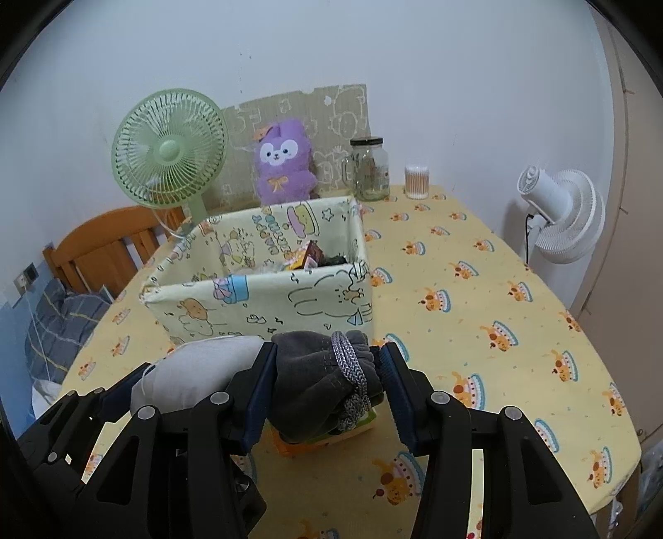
sensor-to-spot at (414, 193) distance (m):
0.530
the spot at (325, 479) camera distance (m):
0.138
camera depth of the spot at (355, 108) (m):
0.515
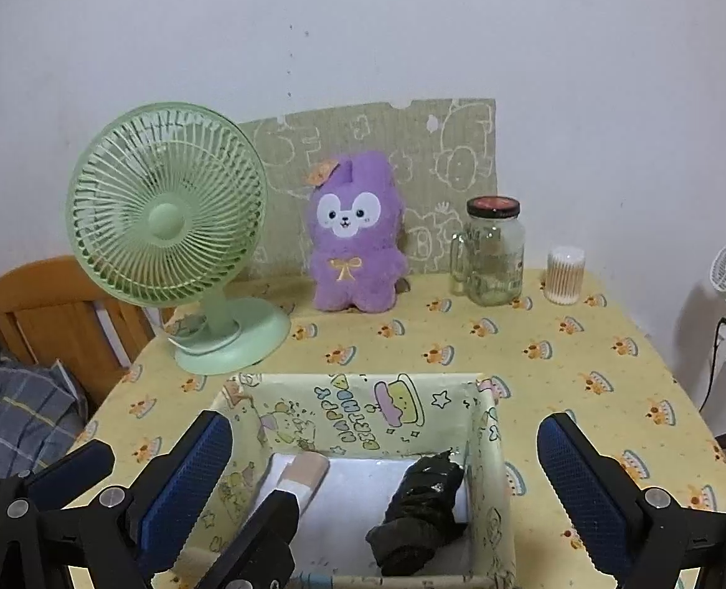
sensor-to-spot at (263, 122) distance (m):
0.541
the spot at (614, 237) camera distance (m):
0.559
camera depth of the spot at (487, 244) (m):
0.478
